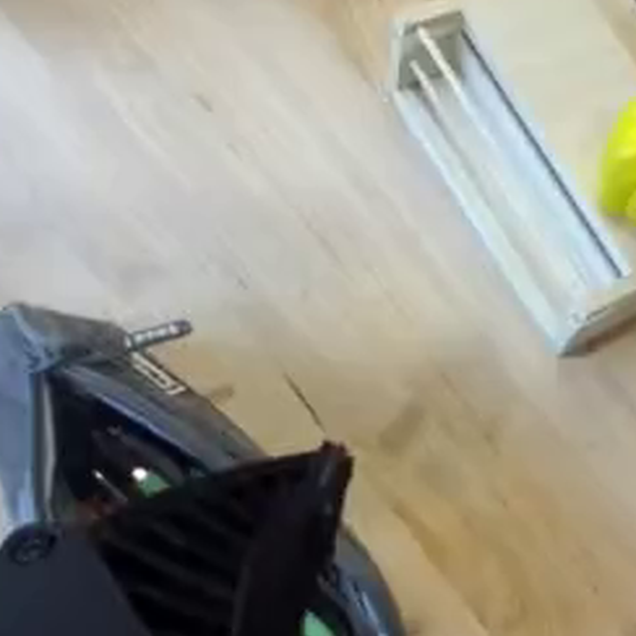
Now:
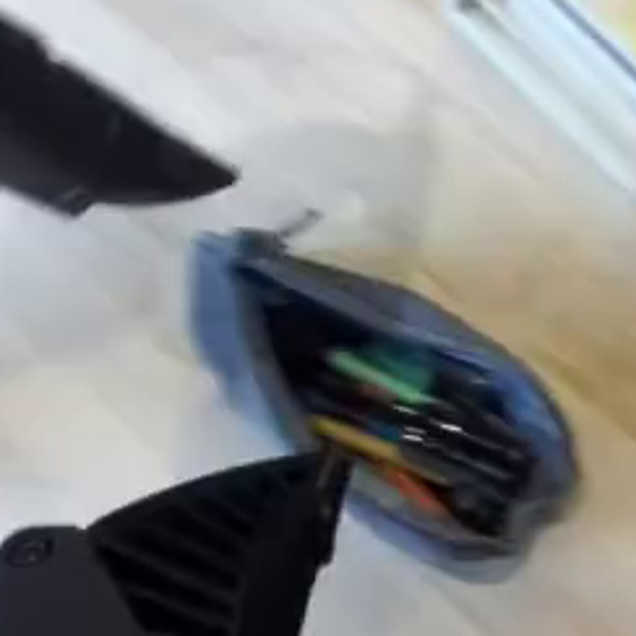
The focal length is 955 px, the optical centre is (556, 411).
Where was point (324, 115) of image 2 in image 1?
[220, 170]
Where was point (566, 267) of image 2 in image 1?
[459, 409]
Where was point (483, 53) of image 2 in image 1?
[419, 140]
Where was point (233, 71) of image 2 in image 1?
[123, 92]
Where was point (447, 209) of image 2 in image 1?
[337, 313]
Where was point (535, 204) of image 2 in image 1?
[440, 328]
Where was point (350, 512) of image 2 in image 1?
out of view
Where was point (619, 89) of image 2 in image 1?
[559, 226]
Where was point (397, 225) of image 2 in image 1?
[276, 319]
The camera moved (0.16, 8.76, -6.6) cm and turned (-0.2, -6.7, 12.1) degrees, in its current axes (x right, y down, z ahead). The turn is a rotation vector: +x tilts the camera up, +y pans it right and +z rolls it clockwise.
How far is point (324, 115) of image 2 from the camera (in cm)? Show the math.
Same point in image 1: (220, 170)
Lens distortion: small
Without the rotation = (220, 170) rotated by (0.2, 6.7, -12.1) degrees = (299, 237)
Disparity in y = 237 - 115 = 122 px
Pixels from centre = 237 - 411 = -174 px
Depth = (focal length × move down - pixels from centre × move ahead) / disparity = (955 × 8.76 - (-174) × (-6.6)) / 122 = (8365.8 - 1148.4) / 122 = 7217.4 / 122 = 59.2 cm
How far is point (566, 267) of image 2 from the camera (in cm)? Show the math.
Same point in image 1: (459, 409)
Lens distortion: small
Without the rotation = (459, 409) rotated by (0.2, 6.7, -12.1) degrees = (572, 414)
Disparity in y = 414 - 267 = 147 px
Pixels from centre = 414 - 411 = 3 px
Depth = (focal length × move down - pixels from centre × move ahead) / disparity = (955 × 8.76 - 3 × (-6.6)) / 147 = (8365.8 - (-19.8)) / 147 = 8385.6 / 147 = 57.0 cm
